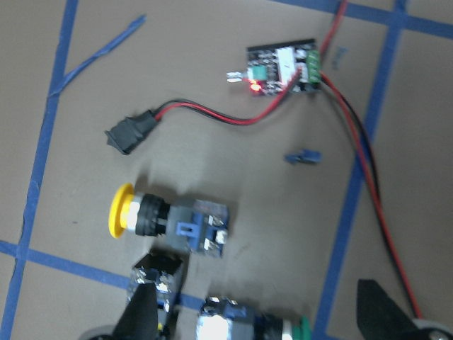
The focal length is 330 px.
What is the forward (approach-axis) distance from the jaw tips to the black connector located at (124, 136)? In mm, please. approx. 88 millimeters
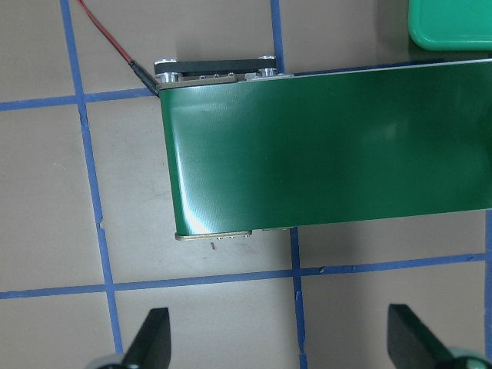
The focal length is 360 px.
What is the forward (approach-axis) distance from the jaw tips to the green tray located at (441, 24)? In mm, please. approx. 266 millimeters
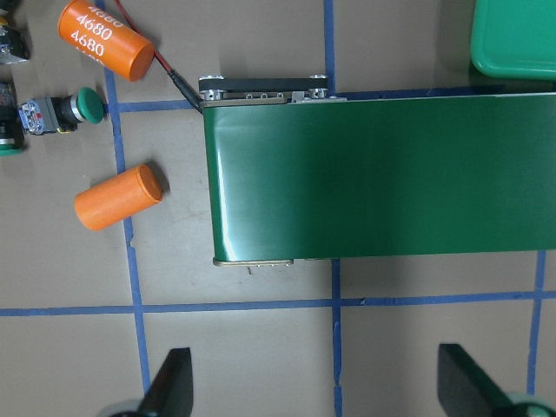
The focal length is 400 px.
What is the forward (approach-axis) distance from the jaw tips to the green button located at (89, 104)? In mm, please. approx. 276 millimeters
